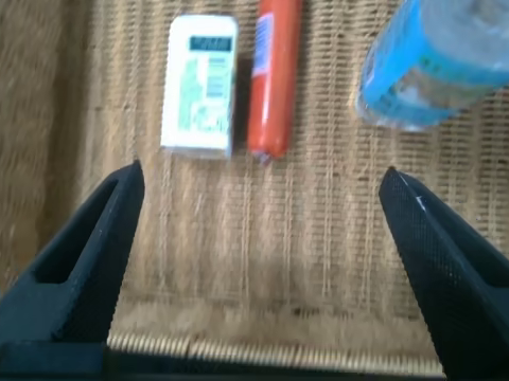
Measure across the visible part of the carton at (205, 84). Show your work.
Real size ≈ 4.2 cm
Edges: (165, 82), (235, 86)
Size in pixels = √((235 - 165)² + (86 - 82)²) = 70 px
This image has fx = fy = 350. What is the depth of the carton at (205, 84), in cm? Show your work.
Depth = focal length · real size / size in pixels = 350 · 4.2 / 70 = 21.0 cm
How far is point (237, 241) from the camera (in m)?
0.244
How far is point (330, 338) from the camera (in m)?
0.198
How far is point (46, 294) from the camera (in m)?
0.080
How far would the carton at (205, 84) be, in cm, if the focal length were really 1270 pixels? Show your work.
Depth = focal length · real size / size in pixels = 1270 · 4.2 / 70 = 76.2 cm
